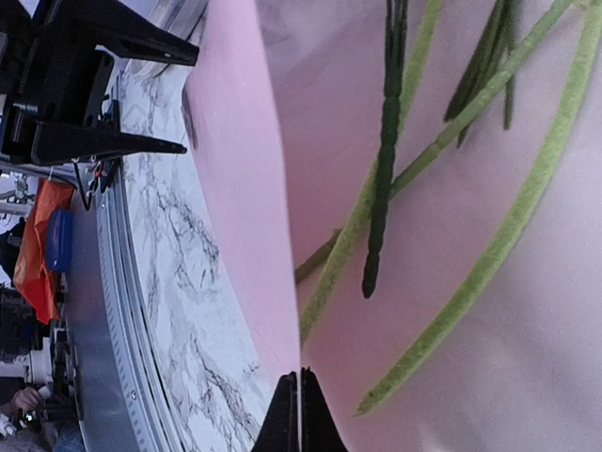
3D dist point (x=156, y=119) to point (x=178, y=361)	250 millimetres
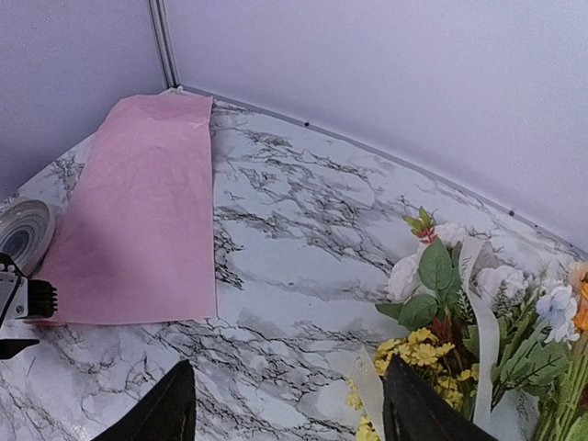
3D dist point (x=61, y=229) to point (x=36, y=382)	252 millimetres
